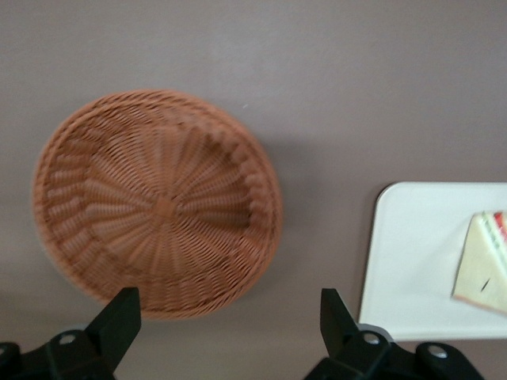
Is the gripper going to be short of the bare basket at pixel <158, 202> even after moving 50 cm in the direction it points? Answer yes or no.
No
